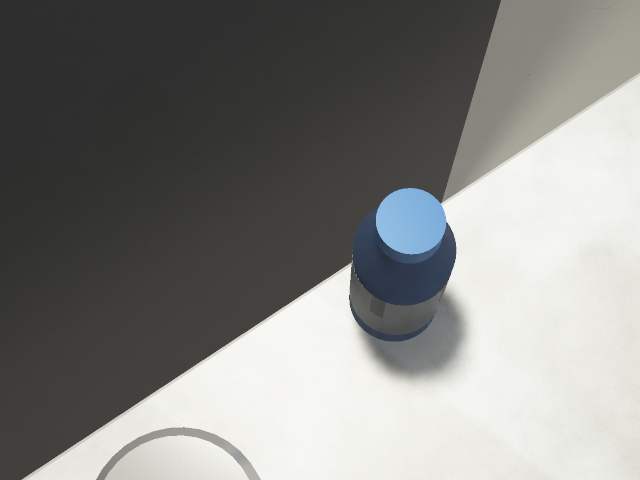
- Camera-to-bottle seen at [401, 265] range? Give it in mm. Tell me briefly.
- Maybe 456mm.
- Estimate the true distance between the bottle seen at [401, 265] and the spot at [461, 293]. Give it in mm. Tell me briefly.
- Approximately 113mm.
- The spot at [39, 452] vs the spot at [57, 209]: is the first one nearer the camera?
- no
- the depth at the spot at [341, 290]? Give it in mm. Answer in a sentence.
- It's roughly 561mm from the lens.
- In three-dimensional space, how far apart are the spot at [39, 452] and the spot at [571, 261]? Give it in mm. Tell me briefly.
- ~712mm
